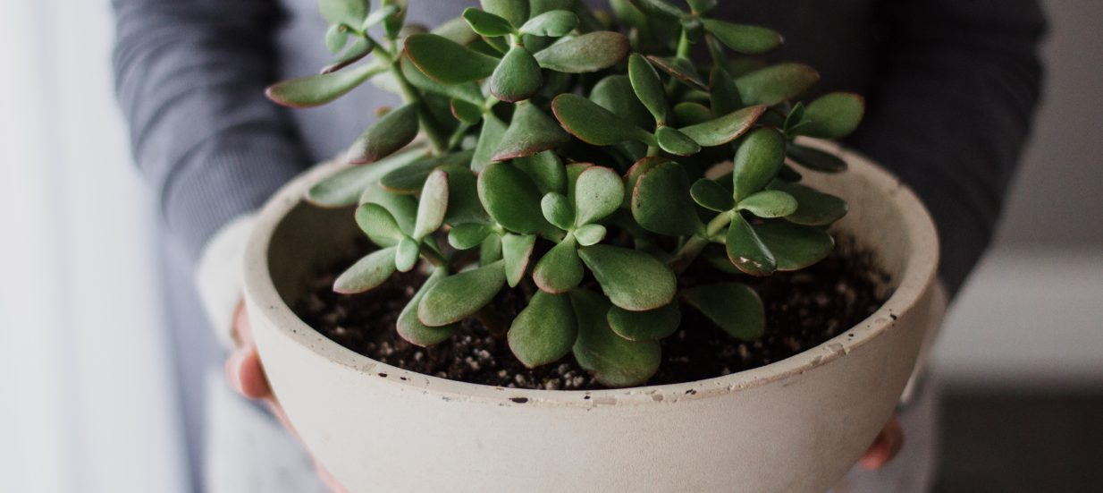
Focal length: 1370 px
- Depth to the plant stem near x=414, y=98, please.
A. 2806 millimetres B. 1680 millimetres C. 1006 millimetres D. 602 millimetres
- D
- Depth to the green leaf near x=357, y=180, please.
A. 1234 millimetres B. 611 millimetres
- B
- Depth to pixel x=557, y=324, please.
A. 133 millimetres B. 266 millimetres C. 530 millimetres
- C
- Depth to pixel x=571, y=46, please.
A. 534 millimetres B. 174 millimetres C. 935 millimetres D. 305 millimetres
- A
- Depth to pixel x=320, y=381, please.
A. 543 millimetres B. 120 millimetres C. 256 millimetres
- A
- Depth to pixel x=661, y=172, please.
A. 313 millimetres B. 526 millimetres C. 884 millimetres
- B
